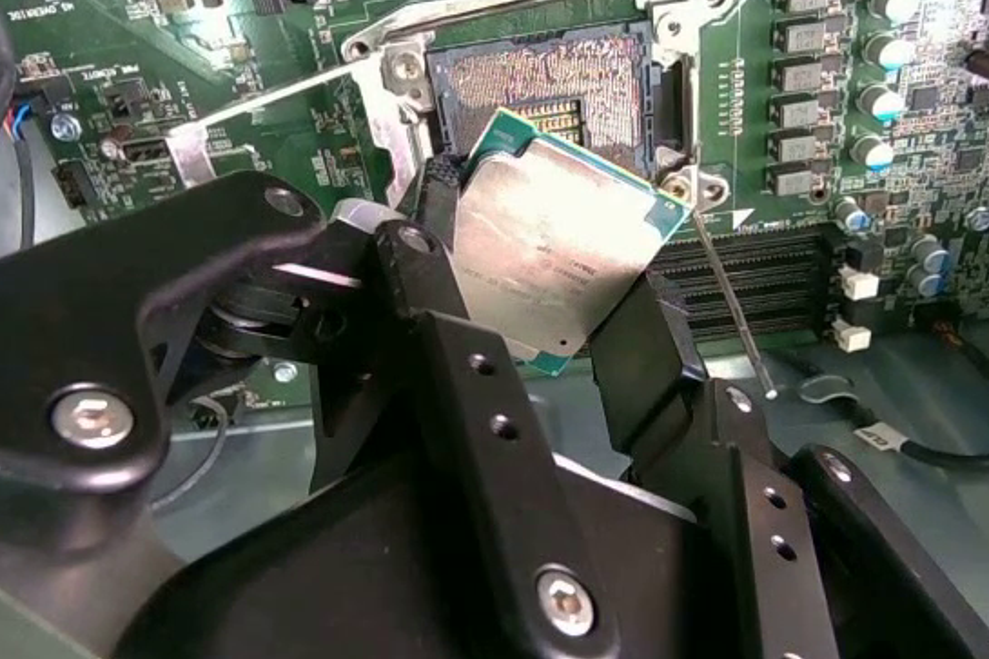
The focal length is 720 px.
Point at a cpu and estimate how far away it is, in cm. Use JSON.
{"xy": [550, 242], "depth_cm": 14.9}
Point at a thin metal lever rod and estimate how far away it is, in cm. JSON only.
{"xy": [732, 302], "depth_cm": 22.4}
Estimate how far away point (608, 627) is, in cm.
6.6
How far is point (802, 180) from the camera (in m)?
0.205
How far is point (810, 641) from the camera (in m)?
0.076
